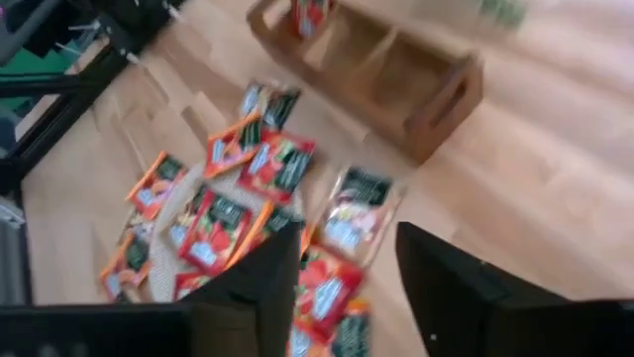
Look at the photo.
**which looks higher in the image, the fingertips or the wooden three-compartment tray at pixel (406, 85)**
The wooden three-compartment tray at pixel (406, 85)

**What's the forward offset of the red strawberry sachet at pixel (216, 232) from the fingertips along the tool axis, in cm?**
18.2 centimetres

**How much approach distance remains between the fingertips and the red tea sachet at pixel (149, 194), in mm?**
269 millimetres

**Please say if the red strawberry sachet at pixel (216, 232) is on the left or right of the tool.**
Left

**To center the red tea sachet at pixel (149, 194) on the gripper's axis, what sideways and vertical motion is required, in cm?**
22.8 centimetres left; 10.2 centimetres down

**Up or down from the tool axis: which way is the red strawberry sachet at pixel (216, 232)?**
Down

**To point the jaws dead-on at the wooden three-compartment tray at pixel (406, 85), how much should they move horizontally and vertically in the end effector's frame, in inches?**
2.6 inches right; 1.3 inches up

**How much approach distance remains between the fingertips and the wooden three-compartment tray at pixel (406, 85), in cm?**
20.6 centimetres

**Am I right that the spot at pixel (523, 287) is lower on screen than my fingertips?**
Yes

